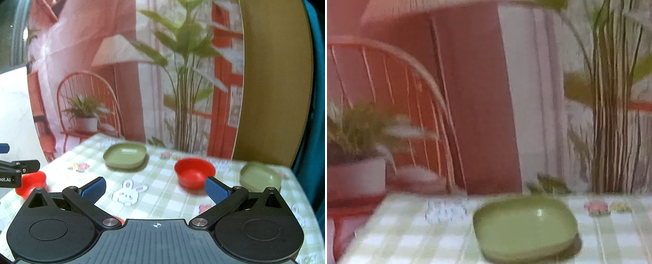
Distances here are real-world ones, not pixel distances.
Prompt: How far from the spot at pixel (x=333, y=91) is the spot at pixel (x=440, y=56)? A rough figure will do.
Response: 21 cm.

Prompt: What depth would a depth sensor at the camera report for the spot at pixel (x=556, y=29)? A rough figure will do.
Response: 54 cm.

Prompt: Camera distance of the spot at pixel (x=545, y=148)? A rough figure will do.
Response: 63 cm.

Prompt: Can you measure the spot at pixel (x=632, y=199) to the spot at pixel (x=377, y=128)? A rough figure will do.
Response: 48 cm.

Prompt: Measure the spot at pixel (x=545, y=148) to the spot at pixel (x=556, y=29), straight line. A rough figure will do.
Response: 22 cm.

